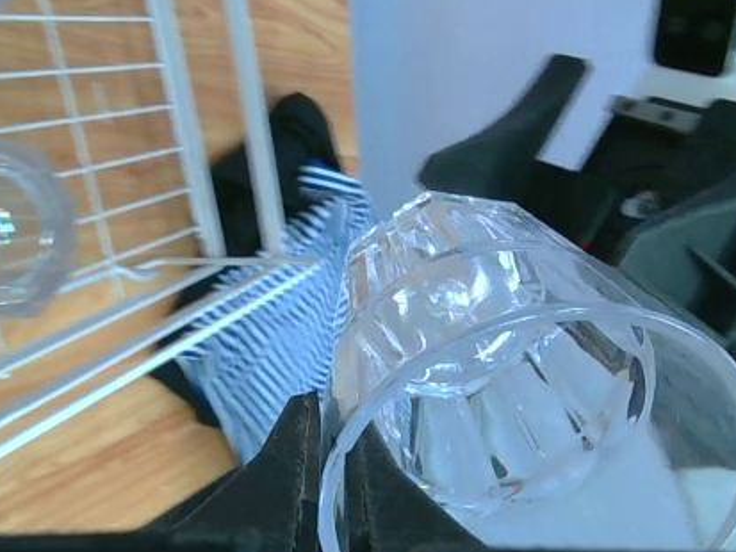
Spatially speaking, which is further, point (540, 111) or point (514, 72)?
point (514, 72)

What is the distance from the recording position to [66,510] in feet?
1.383

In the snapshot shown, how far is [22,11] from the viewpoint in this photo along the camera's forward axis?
40.0 cm

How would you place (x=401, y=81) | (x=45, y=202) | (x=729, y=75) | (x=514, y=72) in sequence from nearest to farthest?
(x=45, y=202), (x=729, y=75), (x=514, y=72), (x=401, y=81)

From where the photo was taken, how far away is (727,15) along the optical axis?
0.321 m

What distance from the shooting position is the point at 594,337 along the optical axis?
18.1cm

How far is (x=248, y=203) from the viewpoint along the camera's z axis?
0.549 metres

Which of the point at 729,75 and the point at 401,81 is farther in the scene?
the point at 401,81

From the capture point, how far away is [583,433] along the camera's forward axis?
0.592ft

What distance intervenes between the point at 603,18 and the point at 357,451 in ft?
2.402

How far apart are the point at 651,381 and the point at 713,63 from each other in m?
0.225

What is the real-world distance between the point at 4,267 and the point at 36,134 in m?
0.194

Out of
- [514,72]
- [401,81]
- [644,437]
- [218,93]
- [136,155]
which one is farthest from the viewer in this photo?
[401,81]

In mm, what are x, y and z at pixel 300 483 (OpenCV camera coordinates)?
(-9, 29, 94)

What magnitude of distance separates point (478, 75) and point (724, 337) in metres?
0.573

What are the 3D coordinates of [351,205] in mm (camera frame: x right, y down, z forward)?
(-15, -63, 640)

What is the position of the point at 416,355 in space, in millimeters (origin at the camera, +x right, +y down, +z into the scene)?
(9, 15, 127)

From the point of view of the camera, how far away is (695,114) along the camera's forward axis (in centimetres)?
32.9

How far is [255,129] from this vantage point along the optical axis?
0.431 m

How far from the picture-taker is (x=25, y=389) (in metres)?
0.397

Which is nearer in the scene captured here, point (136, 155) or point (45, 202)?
point (45, 202)

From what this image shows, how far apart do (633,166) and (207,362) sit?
1.057 feet

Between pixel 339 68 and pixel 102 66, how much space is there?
1.135 ft
